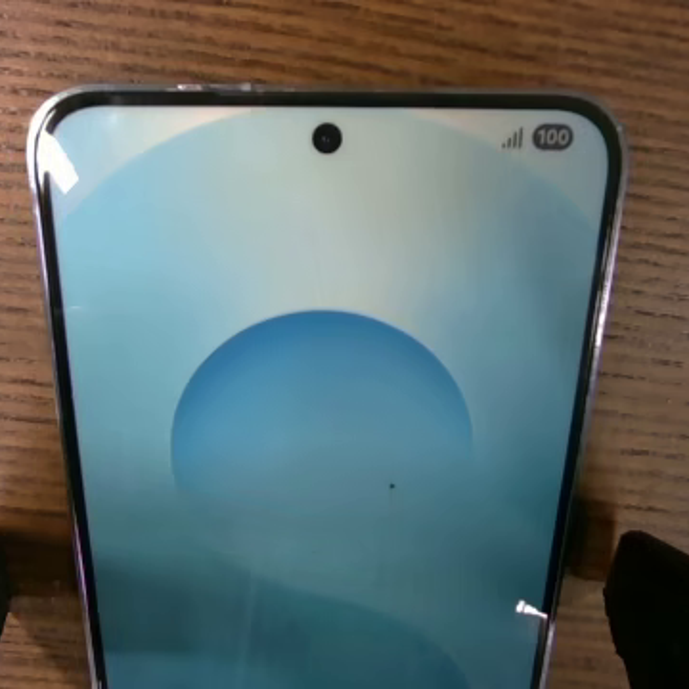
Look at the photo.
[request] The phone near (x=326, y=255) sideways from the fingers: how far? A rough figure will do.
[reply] The lateral move that lines the hand up with the phone is 3 mm right.
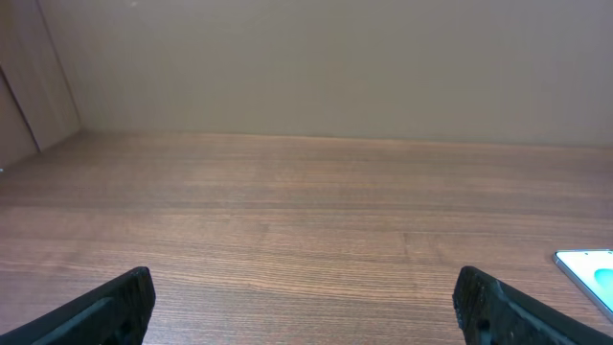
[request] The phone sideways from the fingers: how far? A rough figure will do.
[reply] The lateral move that lines the hand up with the phone is 294 mm right.
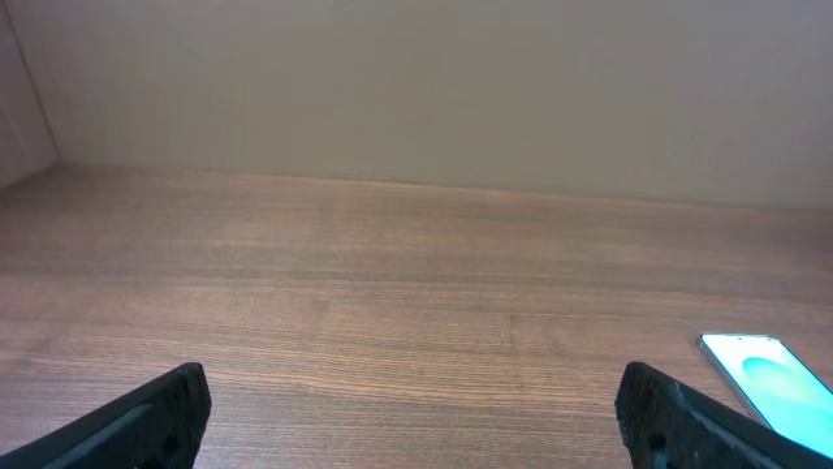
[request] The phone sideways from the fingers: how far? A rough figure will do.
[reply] The lateral move that lines the hand up with the phone is 273 mm right.
